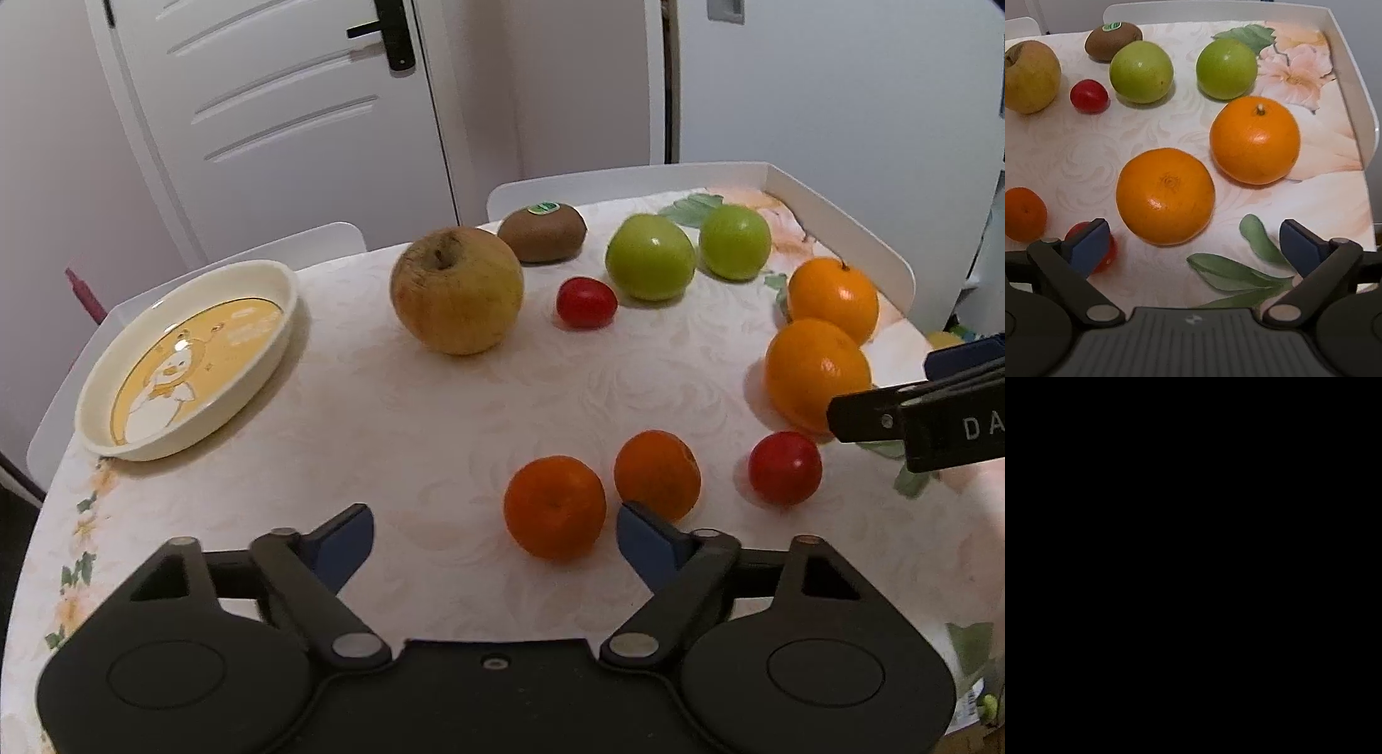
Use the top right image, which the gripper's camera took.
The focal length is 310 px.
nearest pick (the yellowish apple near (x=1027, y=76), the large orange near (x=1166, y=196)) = large orange
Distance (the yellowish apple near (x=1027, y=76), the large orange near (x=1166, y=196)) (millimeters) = 176
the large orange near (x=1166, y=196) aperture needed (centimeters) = 5.8
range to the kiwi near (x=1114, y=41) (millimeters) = 297
